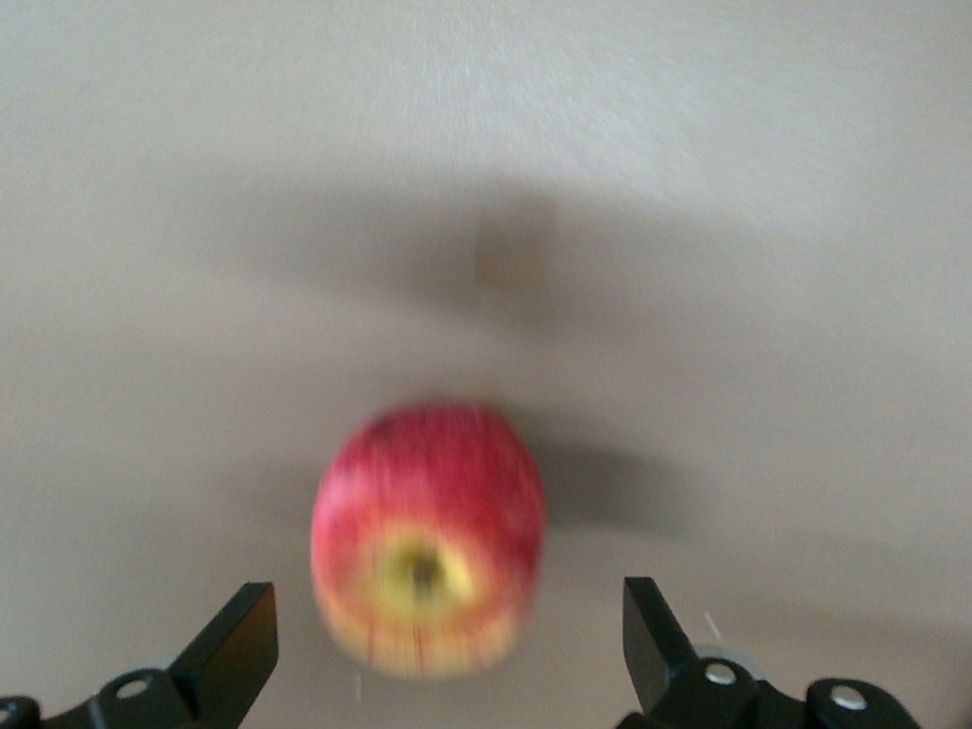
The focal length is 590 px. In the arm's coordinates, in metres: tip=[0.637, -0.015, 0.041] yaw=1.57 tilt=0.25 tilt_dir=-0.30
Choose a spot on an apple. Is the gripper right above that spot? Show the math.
Apple: at (427, 523)
Where the gripper would land: (453, 593)
Offset right in the image: about -0.005 m
Offset up in the image: about 0.026 m
Image right, in the arm's axes = (cos(yaw), sin(yaw)) = (cos(1.57), sin(1.57)) = (0.001, 1.000)
Image up, in the arm's axes = (-sin(yaw), cos(yaw)) = (-1.000, 0.001)
Move = offset right * image right + offset up * image up = -0.005 * (0.001, 1.000) + 0.026 * (-1.000, 0.001) = (-0.026, -0.005) m
Goal = tip + move = (0.637, -0.015) + (-0.026, -0.005) = (0.611, -0.020) m
Length of the move = sqrt((-0.026)^2 + (-0.005)^2) = 0.026 m
Lined up (within 0.02 m)? 0.026 >= 0.02, so no
